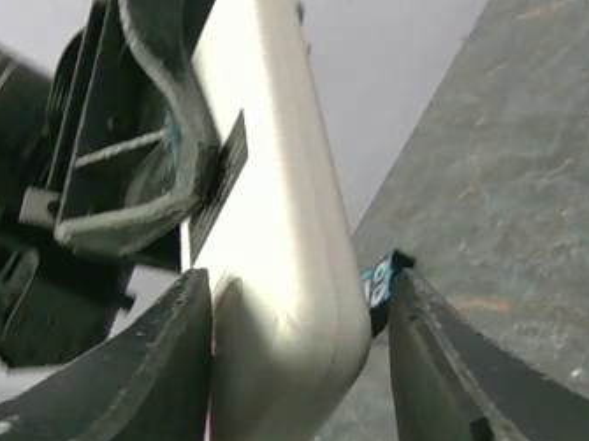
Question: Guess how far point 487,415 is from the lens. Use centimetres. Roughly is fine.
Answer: 8

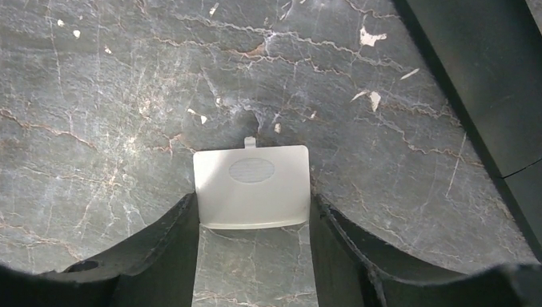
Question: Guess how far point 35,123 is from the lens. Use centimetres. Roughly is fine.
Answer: 14

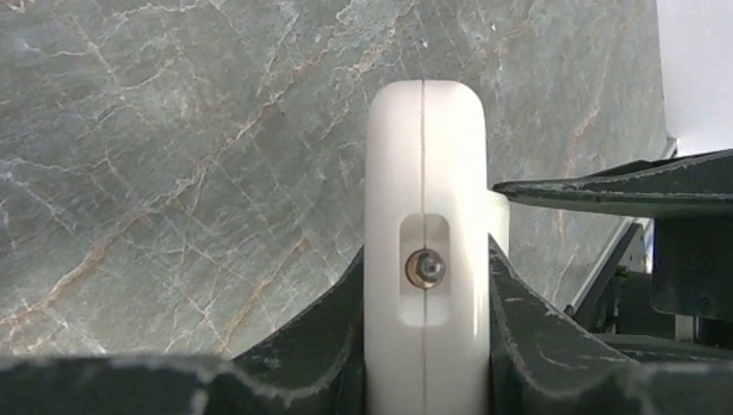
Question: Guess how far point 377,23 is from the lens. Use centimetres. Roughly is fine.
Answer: 26

